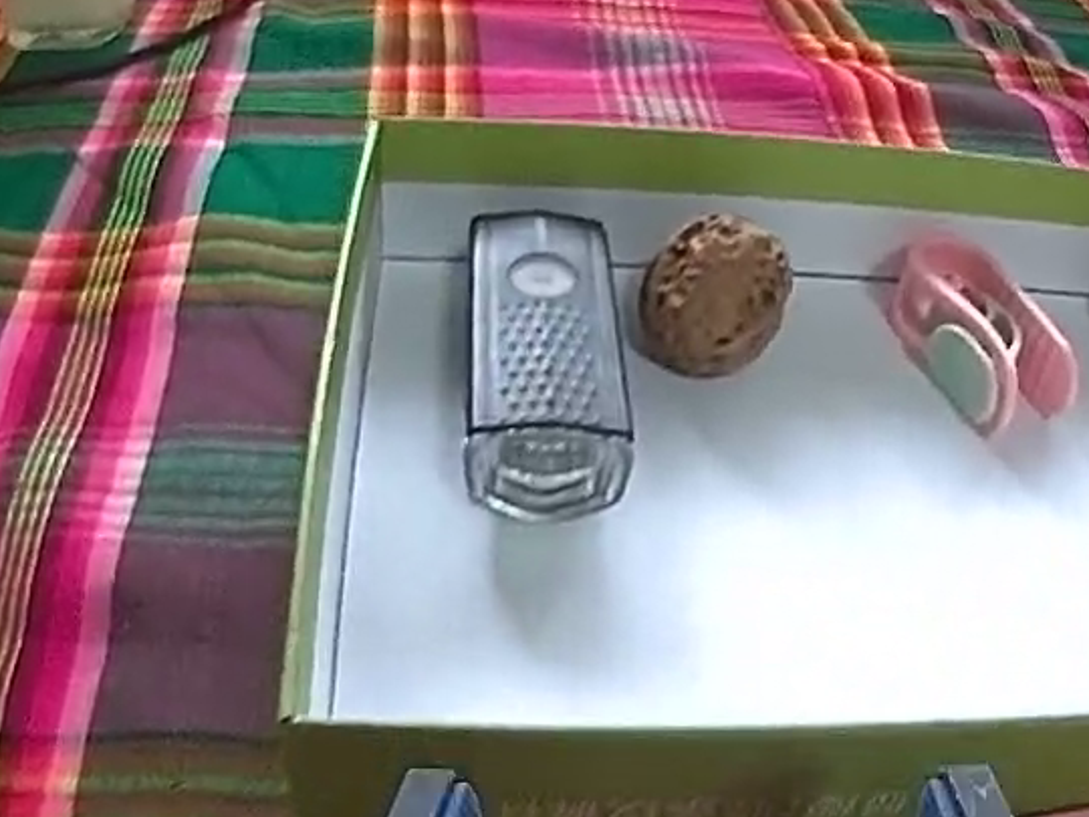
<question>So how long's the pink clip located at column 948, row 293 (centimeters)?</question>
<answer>I'd say 5 centimeters.</answer>
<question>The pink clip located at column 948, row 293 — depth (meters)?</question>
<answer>Somewhere near 0.25 meters.</answer>
